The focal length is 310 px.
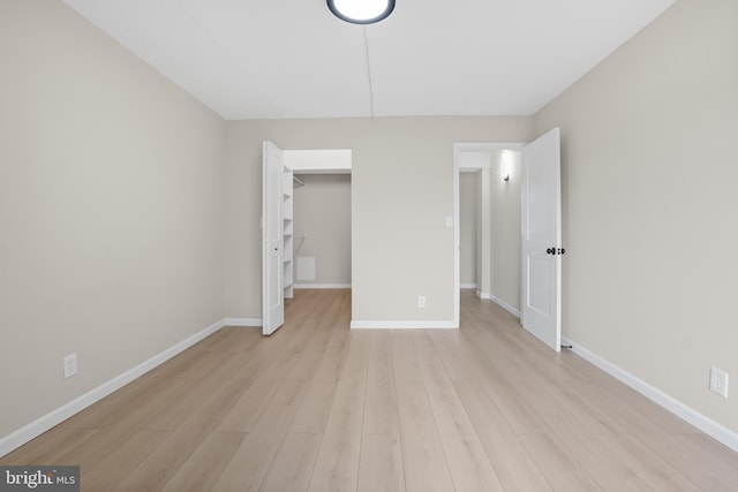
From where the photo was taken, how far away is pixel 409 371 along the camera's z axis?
238 centimetres

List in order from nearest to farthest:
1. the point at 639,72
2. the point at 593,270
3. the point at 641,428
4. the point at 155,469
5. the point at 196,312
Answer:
the point at 155,469 → the point at 641,428 → the point at 639,72 → the point at 593,270 → the point at 196,312

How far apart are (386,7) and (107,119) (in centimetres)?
190

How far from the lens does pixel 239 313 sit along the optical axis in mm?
3617

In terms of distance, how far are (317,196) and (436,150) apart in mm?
3367

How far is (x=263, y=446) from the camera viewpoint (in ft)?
4.93

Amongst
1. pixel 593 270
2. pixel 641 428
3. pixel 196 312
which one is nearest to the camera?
pixel 641 428

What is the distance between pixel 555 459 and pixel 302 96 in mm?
3229

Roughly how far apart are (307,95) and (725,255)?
312cm

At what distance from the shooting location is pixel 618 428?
1.66m

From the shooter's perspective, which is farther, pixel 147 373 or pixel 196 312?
pixel 196 312

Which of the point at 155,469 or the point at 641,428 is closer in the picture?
the point at 155,469

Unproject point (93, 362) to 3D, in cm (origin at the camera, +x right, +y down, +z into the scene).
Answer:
(-172, 73, 196)

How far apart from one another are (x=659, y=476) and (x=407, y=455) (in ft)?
3.44

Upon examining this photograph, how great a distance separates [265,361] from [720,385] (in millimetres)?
2821

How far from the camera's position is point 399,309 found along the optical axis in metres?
3.55

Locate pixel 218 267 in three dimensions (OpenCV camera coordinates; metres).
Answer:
(-1.68, 0.24, 3.50)

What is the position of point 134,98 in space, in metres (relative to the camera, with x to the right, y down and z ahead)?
(-1.70, -1.07, 2.27)

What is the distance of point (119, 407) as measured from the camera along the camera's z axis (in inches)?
74.4

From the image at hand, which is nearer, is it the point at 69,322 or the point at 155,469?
the point at 155,469

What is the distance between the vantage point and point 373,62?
7.97 ft

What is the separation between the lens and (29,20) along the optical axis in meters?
1.58

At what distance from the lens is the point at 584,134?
2631 mm
